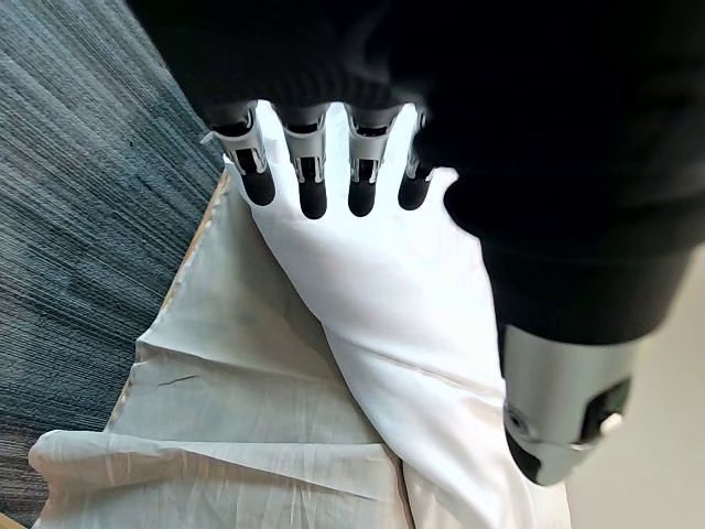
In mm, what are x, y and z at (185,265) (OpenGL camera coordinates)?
(-215, 24, -425)

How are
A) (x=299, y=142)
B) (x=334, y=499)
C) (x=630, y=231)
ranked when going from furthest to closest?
1. (x=334, y=499)
2. (x=299, y=142)
3. (x=630, y=231)

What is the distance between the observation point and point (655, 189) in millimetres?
49

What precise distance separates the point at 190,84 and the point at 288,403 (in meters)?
0.27

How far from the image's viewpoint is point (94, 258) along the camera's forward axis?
21.60 inches

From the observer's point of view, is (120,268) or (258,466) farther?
(120,268)

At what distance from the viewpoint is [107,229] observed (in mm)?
565

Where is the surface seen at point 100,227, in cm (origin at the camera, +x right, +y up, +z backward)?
(-41.8, 9.1, -55.8)

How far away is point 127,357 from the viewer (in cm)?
58.0

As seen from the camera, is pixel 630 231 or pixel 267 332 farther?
pixel 267 332

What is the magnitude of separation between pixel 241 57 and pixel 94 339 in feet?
2.08

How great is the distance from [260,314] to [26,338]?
15.20 inches

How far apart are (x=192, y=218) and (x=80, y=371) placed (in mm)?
319

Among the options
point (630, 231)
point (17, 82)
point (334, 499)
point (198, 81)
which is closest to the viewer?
point (630, 231)

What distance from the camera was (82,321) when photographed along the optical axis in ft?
1.74

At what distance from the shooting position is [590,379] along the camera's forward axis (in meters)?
0.07

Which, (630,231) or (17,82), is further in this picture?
(17,82)

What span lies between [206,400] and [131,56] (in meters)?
0.63

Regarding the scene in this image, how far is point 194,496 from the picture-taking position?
275 millimetres

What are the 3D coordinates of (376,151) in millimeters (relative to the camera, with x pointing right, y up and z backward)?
(7, 58, -150)

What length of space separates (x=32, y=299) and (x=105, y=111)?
318 millimetres

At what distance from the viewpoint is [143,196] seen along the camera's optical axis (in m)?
0.61

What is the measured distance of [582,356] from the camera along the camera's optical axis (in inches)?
2.50
